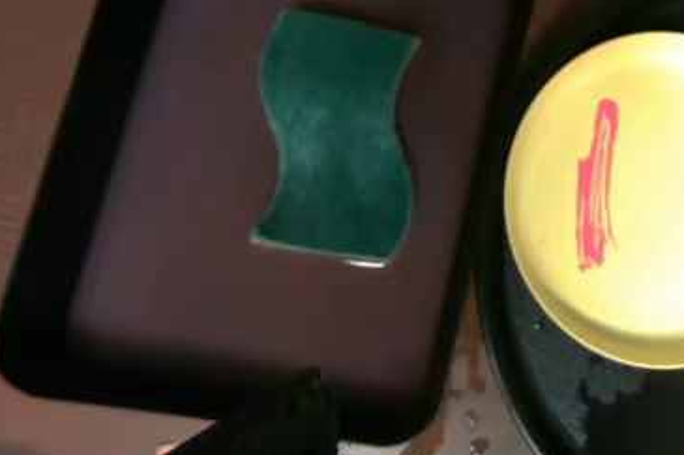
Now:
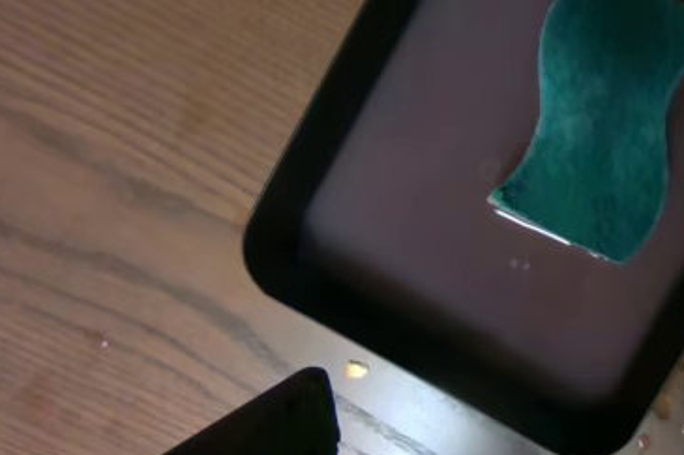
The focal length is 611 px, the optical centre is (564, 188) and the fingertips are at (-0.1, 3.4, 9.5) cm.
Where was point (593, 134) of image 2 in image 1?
[329, 155]
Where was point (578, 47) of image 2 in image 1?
[294, 86]
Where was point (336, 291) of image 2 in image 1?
[125, 377]
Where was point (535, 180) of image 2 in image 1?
[287, 210]
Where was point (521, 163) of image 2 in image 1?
[273, 199]
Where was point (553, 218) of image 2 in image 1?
[314, 237]
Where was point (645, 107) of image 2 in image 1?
[370, 121]
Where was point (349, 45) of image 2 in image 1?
[64, 128]
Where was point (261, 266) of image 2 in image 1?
[23, 374]
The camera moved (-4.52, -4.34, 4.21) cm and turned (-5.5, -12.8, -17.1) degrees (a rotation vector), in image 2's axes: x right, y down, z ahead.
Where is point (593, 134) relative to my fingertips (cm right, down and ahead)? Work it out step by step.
Same point in image 1: (329, 155)
Lens distortion: small
With the camera's turn undone = (329, 155) rotated by (5.5, 12.8, 17.1) degrees = (499, 54)
Parallax in x = 499 - 593 = -94 px
Pixels from centre = 499 - 564 = -65 px
Depth = (focal length × move right - pixels from centre × move ahead) / parallax = (611 × (-4.52) - (-65) × 4.21) / (-94) = (-2761.72 - (-273.65)) / (-94) = -2488.07 / (-94) = 26.5 cm
Right of the camera = (x - centre x) × depth / focal length = (593 - 564) × 26.5 / 611 = 1.3 cm
Down from the camera = (y - centre y) × depth / focal length = (134 - 188) × 26.5 / 611 = -2.3 cm
From the fingertips = (right, down, depth) - fingertips = (1.3, -2.3, 26.5) - (-0.1, 3.4, 9.5) = (1.4, -5.7, 17.0) cm
Between the fingers? no
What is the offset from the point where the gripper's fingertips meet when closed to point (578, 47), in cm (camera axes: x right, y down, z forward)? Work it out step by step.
Same point in image 1: (294, 86)
Lens distortion: small
With the camera's turn undone = (294, 86) rotated by (5.5, 12.8, 17.1) degrees = (486, -19)
Parallax in x = 486 - 578 = -92 px
Pixels from centre = 486 - 564 = -78 px
Depth = (focal length × move right - pixels from centre × move ahead) / parallax = (611 × (-4.52) - (-78) × 4.21) / (-92) = (-2761.72 - (-328.38)) / (-92) = -2433.34 / (-92) = 26.4 cm
Right of the camera = (x - centre x) × depth / focal length = (578 - 564) × 26.4 / 611 = 0.6 cm
Down from the camera = (y - centre y) × depth / focal length = (47 - 188) × 26.4 / 611 = -6.1 cm
From the fingertips = (right, down, depth) - fingertips = (0.6, -6.1, 26.4) - (-0.1, 3.4, 9.5) = (0.7, -9.5, 16.9) cm
Between the fingers? no
